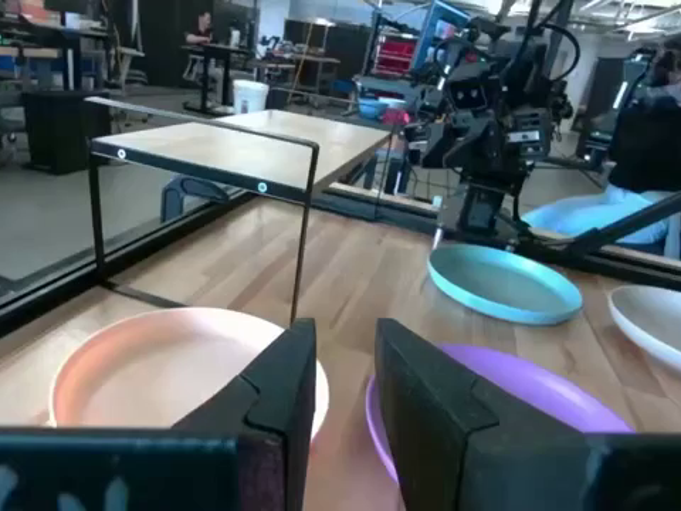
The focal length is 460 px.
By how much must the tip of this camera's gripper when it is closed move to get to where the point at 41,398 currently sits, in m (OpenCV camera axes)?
(-0.211, 0.079, 0.193)

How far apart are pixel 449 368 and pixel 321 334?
0.365 meters

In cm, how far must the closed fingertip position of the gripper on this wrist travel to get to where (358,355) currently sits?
31.4

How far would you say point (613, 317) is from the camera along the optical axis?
53.8 cm

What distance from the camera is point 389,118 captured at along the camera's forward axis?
2359mm

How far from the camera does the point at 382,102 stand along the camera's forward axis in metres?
2.492

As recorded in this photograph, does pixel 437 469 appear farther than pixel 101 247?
No

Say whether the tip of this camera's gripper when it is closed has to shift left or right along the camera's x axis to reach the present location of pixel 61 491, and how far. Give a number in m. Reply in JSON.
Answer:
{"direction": "left", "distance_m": 0.024}

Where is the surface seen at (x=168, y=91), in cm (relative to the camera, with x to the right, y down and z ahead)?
(-191.5, -181.5, 496.1)

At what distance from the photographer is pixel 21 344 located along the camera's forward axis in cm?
34.8

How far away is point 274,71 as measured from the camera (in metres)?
4.833

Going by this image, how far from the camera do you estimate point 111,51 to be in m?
4.330

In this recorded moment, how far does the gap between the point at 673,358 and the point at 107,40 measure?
502.3cm

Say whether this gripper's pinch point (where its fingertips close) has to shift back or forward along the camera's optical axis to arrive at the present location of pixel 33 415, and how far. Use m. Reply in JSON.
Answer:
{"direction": "forward", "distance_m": 0.178}

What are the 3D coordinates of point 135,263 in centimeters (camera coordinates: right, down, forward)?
(-23.1, 0.9, 50.1)

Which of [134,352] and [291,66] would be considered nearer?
[134,352]

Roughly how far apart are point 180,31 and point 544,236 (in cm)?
487.1

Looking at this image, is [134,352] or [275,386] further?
[134,352]

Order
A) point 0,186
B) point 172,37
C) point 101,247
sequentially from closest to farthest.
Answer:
point 101,247 < point 0,186 < point 172,37

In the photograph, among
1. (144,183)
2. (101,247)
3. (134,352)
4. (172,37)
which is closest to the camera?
(134,352)

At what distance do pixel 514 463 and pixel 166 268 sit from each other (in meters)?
0.502

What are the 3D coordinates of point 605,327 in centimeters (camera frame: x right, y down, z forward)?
(30.4, 8.3, 54.8)

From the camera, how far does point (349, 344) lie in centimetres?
43.0

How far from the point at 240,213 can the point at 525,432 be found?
67.5cm

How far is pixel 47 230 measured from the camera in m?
2.523

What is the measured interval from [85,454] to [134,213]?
10.710ft

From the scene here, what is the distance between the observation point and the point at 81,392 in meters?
0.312
